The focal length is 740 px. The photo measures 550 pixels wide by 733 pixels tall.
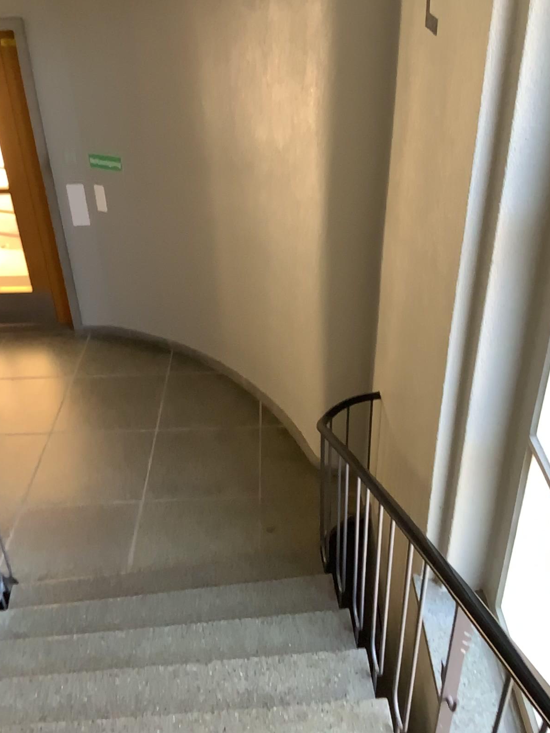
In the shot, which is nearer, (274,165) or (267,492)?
(274,165)

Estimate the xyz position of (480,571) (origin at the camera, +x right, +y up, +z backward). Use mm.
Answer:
(774, -770, -2802)

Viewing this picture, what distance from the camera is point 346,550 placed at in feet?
11.3

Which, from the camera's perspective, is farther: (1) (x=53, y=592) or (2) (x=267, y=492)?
(2) (x=267, y=492)

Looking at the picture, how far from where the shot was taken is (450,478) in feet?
8.88

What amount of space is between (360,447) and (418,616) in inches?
71.8

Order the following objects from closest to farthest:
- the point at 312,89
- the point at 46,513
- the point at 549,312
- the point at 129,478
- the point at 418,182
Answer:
the point at 549,312, the point at 418,182, the point at 312,89, the point at 46,513, the point at 129,478

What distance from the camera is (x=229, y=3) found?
4.02 metres

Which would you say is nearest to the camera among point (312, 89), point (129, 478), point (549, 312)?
point (549, 312)

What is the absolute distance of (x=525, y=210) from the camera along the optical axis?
2.06 meters

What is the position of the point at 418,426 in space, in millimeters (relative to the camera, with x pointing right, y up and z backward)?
(640, -268, -3294)

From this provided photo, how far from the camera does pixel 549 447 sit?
2299 millimetres

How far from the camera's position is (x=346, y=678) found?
279cm

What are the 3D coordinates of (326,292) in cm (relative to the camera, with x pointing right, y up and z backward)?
(28, 40, -398)

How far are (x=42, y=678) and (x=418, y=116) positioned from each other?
268cm

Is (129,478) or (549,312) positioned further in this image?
(129,478)

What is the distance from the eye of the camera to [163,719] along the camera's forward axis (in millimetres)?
2578

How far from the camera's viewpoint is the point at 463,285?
91.2 inches

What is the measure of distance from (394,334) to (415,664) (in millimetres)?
1559

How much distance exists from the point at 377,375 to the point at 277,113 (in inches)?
60.9

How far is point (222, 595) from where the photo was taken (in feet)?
11.7

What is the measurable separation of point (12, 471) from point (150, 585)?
1.56 metres

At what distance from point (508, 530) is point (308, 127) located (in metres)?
2.21
